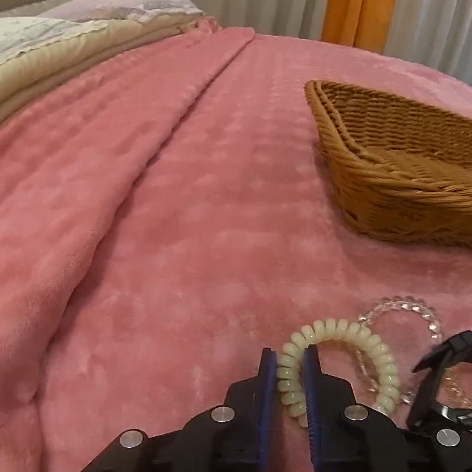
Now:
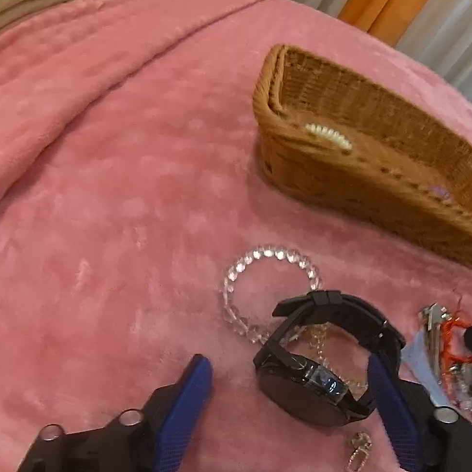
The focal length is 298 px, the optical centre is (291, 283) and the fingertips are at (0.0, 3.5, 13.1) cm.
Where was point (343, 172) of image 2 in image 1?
[442, 207]
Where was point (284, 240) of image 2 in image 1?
[396, 290]
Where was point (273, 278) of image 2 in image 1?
[397, 333]
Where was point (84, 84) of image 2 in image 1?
[119, 164]
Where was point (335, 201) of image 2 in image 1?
[427, 235]
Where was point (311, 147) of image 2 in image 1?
[413, 190]
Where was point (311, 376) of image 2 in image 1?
out of view
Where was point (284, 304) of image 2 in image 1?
[426, 359]
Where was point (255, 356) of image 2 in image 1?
[408, 417]
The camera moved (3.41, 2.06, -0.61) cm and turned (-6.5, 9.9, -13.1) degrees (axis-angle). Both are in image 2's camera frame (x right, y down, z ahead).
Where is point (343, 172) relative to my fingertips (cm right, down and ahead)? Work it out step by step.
Same point in image 1: (442, 207)
Lens distortion: too large to triangulate
Estimated depth: about 14.7 cm
Right of the camera: about 2.8 cm
Down from the camera: about -5.8 cm
Offset = (right, down, depth) - fingertips = (2.8, -5.8, 14.7) - (0.0, 3.5, 13.1) = (2.8, -9.3, 1.6) cm
Would the fingertips close on that exact spot? no
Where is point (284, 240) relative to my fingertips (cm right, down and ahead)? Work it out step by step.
Same point in image 1: (396, 290)
Lens distortion: small
Without the rotation = (396, 290) rotated by (6.5, -9.9, 13.1) degrees = (341, 274)
Parallax in x = 341 - 284 = 57 px
Pixels from centre = 341 - 291 = 50 px
Depth = (focal length * move right - pixels from centre * move ahead) / parallax = (298 * 3.41 - 50 * (-0.61)) / 57 = (1016.18 - (-30.5)) / 57 = 1046.68 / 57 = 18.4 cm
Right of the camera = (x - centre x) * depth / focal length = (284 - 291) * 18.4 / 298 = -0.4 cm
Down from the camera = (y - centre y) * depth / focal length = (240 - 283) * 18.4 / 298 = -2.7 cm
Offset = (right, down, depth) - fingertips = (-0.4, -2.7, 18.4) - (0.0, 3.5, 13.1) = (-0.4, -6.2, 5.3) cm
Would the fingertips close on that exact spot? no
